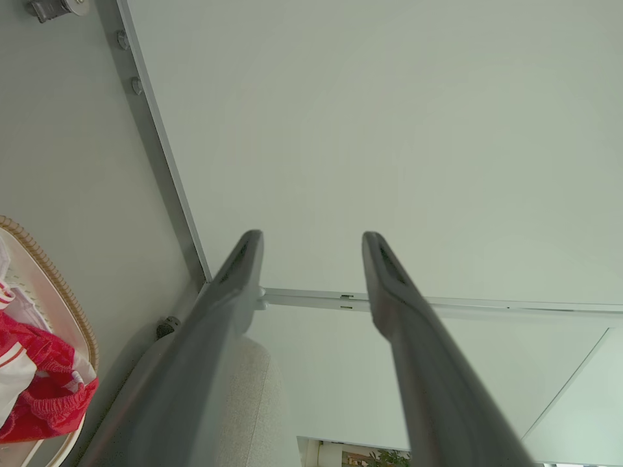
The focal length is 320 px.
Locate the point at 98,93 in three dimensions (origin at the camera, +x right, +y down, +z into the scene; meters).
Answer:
(-0.404, -0.267, 0.576)

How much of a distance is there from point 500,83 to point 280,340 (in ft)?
3.04

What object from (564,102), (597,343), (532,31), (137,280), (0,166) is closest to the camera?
(0,166)

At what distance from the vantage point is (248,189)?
730 millimetres

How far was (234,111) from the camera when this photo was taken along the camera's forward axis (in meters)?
0.62

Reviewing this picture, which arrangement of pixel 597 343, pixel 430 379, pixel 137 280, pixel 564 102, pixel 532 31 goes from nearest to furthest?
pixel 430 379
pixel 532 31
pixel 564 102
pixel 137 280
pixel 597 343

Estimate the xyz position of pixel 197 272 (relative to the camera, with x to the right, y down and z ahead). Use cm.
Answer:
(-35.7, 12.2, 99.9)

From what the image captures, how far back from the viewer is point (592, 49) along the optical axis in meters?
0.48

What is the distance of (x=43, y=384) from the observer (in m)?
0.37

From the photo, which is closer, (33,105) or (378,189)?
(33,105)

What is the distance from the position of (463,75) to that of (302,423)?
1.48 metres

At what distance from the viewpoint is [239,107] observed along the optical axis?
61.6 centimetres

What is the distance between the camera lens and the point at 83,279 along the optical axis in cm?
56.9

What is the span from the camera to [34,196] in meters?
0.47

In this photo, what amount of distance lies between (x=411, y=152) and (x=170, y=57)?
49.7 cm

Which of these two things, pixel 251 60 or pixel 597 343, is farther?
pixel 597 343

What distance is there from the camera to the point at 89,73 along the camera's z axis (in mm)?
553

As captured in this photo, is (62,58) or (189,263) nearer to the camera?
(62,58)

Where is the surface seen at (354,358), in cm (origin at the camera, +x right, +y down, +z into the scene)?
(14.5, 42.1, 109.0)

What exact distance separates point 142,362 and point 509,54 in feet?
2.99

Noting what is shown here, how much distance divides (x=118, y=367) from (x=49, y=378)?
12.84 inches

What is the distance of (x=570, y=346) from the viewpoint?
0.91 meters

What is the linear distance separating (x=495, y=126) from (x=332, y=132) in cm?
29.9
